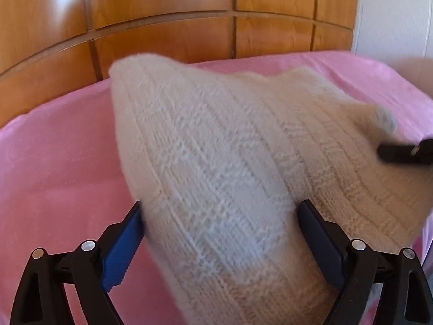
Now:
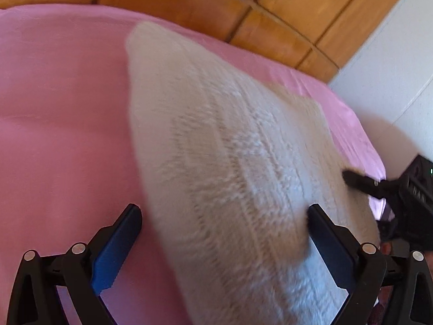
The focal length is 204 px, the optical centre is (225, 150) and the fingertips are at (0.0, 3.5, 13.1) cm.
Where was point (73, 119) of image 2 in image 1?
[100, 173]
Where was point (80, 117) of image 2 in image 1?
[105, 170]
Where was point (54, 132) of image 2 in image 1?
[86, 188]
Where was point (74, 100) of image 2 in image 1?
[99, 160]
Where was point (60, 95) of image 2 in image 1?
[88, 160]
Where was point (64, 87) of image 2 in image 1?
[90, 153]
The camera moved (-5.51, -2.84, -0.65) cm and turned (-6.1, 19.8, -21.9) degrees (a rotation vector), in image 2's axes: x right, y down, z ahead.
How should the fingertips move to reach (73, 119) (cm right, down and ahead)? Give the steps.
In image 1: (100, 173)
Lens distortion: large, but it mostly cancels out here
Corrected for the turn = (100, 173) rotated by (6.1, -19.8, 21.9) degrees = (-24, 73)
Parallax in x = -24 − 73 = -97 px
Pixels from centre = -24 − 225 = -249 px
Depth = (focal length × move right − pixels from centre × move ahead) / parallax = (204 × (-5.51) − (-249) × (-0.65)) / (-97) = (-1124.04 − 161.85) / (-97) = -1285.89 / (-97) = 13.3 cm
Right of the camera ≈ -12.7 cm
Down from the camera ≈ -2.6 cm
From the fingertips = (right, down, depth) − fingertips = (-12.7, -2.6, 13.3) − (0.0, 3.5, 13.1) = (-12.7, -6.1, 0.2) cm
Between the fingers? no
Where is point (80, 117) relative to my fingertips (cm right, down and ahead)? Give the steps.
In image 1: (105, 170)
Lens distortion: large, but it mostly cancels out here
Corrected for the turn = (105, 170) rotated by (6.1, -19.8, 21.9) degrees = (-14, 72)
Parallax in x = -14 − 80 = -94 px
Pixels from centre = -14 − 225 = -239 px
Depth = (focal length × move right − pixels from centre × move ahead) / parallax = (204 × (-5.51) − (-239) × (-0.65)) / (-94) = (-1124.04 − 155.35) / (-94) = -1279.39 / (-94) = 13.6 cm
Right of the camera ≈ -12.1 cm
Down from the camera ≈ -2.8 cm
From the fingertips = (right, down, depth) − fingertips = (-12.1, -2.8, 13.6) − (0.0, 3.5, 13.1) = (-12.1, -6.3, 0.5) cm
Between the fingers? no
